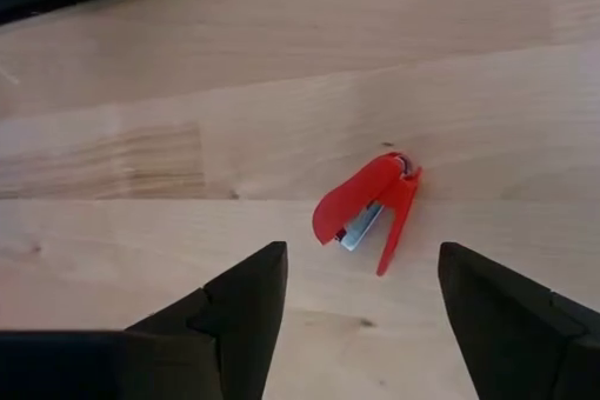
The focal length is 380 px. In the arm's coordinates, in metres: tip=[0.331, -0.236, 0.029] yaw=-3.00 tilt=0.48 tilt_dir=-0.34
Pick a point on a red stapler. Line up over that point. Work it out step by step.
Red stapler: pixel (367, 212)
Where the gripper would land: (390, 236)
Error right in the image ~ -0.008 m
Error up in the image ~ 0.009 m
Image right, in the arm's axes = (cos(yaw), sin(yaw)) = (cos(-3.00), sin(-3.00)) = (-0.990, -0.141)
Image up, in the arm's axes = (-sin(yaw), cos(yaw)) = (0.141, -0.990)
Move = error right * image right + error up * image up = -0.008 * (-0.990, -0.141) + 0.009 * (0.141, -0.990) = (0.009, -0.008) m
Goal = tip + move = (0.331, -0.236) + (0.009, -0.008) = (0.340, -0.244) m
Distance to move = sqrt(0.009**2 + (-0.008)**2) = 0.012 m
Lined up before the move (within 0.02 m)? 0.012 < 0.02, so yes
